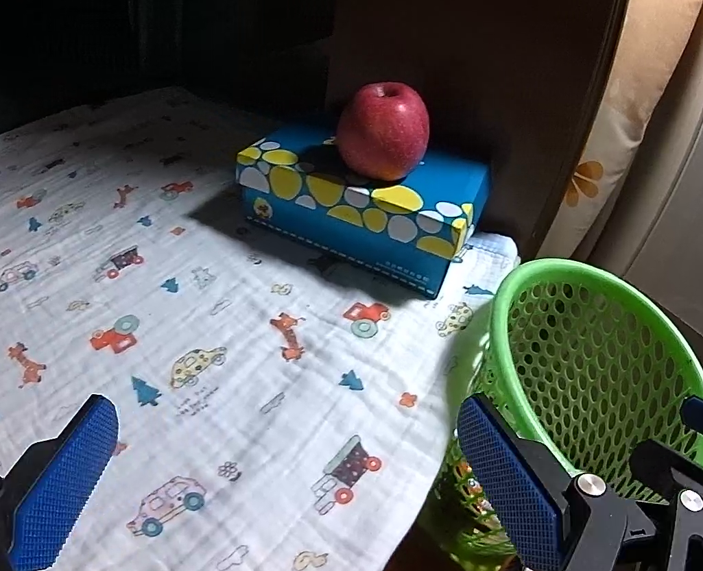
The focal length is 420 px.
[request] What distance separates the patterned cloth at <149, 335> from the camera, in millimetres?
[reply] Estimated at 313 millimetres.
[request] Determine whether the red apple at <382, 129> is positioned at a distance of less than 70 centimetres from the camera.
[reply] Yep
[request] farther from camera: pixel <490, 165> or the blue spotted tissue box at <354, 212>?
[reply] Pixel <490, 165> is farther.
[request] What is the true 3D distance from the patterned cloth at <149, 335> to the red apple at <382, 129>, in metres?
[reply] I get 0.254 metres.
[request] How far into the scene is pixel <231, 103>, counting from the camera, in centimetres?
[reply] Approximately 71.1 centimetres.
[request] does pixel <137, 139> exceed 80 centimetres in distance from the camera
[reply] Nope
